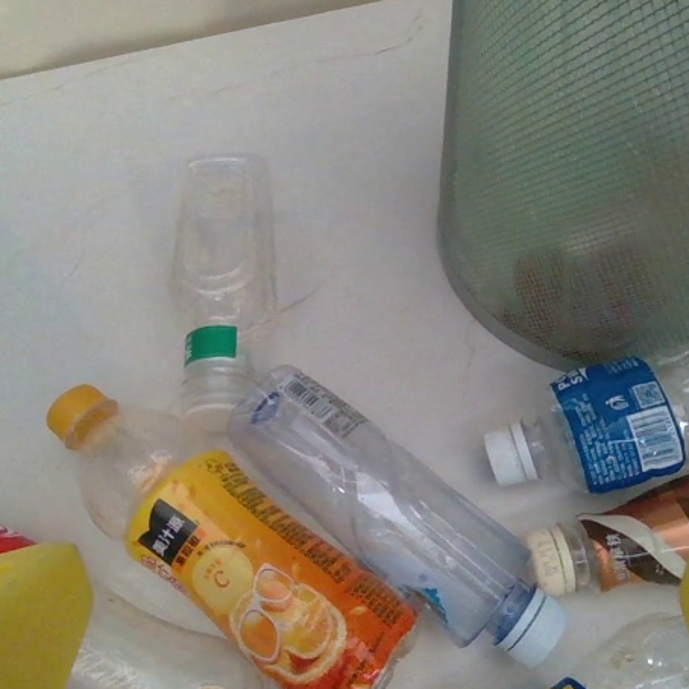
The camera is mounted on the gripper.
After mirroring the image left-to-right, would the blue-label bottle at (648, 419) sit to the right or left of the orange-label bottle at (269, 571)? Answer: left
With pixel columns counted from the left edge, is the blue-label bottle at (648, 419)'s column minus the centre column positive or negative? Answer: positive
